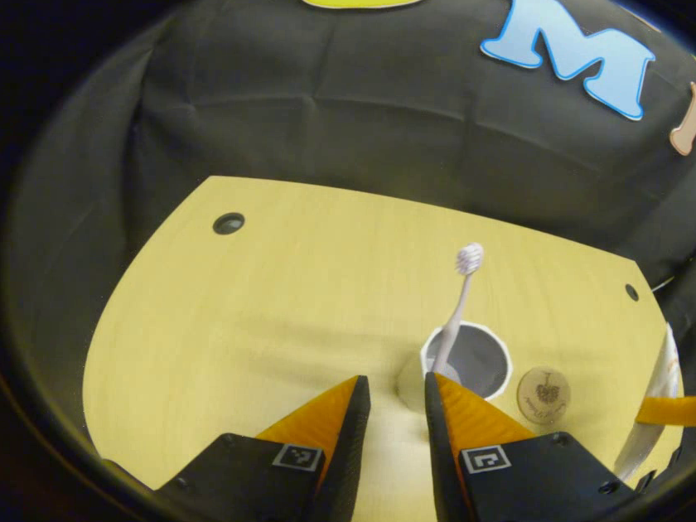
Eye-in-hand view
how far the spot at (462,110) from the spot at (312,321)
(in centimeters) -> 52.0 cm.
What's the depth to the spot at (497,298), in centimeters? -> 39.2 cm.
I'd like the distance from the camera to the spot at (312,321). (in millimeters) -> 345 mm.
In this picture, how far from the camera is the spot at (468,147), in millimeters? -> 474 mm.
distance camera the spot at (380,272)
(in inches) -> 16.3 in.
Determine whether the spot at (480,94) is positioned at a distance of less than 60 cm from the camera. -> Yes.
